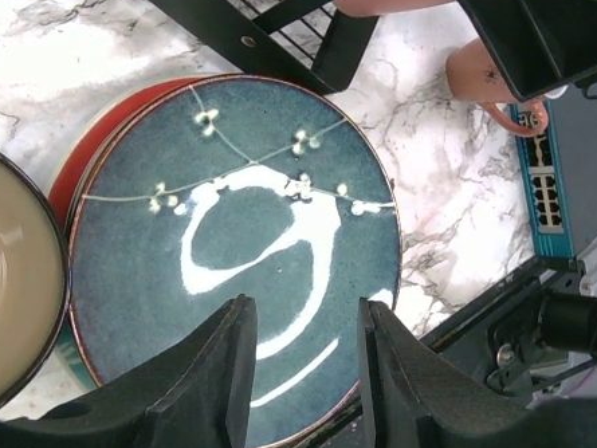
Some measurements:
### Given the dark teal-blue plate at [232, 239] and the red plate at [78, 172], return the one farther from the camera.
dark teal-blue plate

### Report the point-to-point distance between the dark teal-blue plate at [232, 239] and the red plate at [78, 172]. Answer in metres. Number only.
0.092

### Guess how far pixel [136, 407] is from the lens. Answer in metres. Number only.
0.075

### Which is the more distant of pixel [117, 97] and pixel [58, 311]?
pixel [117, 97]

